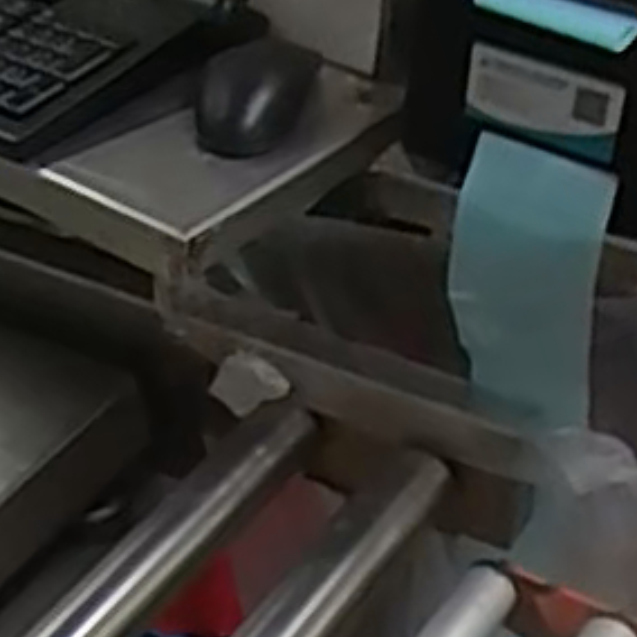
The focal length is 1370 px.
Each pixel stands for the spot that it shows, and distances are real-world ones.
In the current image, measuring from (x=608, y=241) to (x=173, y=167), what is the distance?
22.5cm

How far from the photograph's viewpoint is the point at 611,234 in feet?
2.152

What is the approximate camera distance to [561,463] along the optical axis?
82.7 centimetres

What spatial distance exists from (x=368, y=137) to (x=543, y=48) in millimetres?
125

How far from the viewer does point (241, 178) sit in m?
0.709

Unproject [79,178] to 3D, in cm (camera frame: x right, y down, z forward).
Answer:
(-12.4, -7.3, 70.6)

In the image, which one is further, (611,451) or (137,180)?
(611,451)

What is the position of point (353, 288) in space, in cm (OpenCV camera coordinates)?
(2.5, -2.2, 101.3)

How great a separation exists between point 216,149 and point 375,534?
24.4 centimetres

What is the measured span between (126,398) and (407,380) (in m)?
0.191

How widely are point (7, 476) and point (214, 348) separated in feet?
0.574

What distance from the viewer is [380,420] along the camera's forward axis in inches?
34.73

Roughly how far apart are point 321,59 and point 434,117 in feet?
0.395

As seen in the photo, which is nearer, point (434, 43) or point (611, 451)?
point (434, 43)

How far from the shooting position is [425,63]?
71.6 cm

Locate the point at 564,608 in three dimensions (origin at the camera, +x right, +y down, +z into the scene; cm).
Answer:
(13.7, 16.3, 77.9)

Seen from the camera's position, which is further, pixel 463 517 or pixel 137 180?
pixel 463 517

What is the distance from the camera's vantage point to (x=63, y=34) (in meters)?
0.784

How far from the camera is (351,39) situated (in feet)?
2.661

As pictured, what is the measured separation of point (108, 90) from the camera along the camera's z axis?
75.9 centimetres

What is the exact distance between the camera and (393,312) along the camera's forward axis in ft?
3.350
